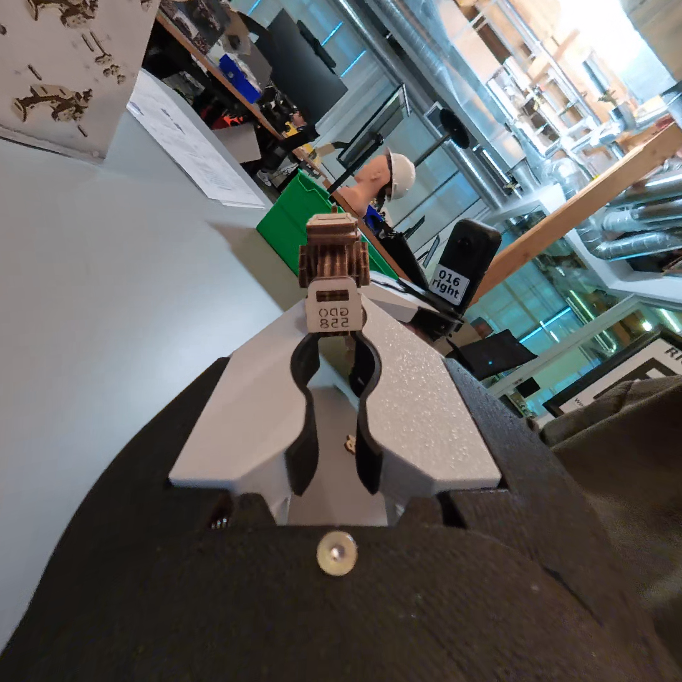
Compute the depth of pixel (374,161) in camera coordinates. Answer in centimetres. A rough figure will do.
170
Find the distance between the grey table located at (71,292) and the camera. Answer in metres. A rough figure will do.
0.17
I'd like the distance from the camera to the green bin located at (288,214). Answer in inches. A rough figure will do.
18
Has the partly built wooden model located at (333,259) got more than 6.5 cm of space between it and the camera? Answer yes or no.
yes
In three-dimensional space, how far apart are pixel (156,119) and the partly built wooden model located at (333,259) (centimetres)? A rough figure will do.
50
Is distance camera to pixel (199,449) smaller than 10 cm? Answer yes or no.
yes
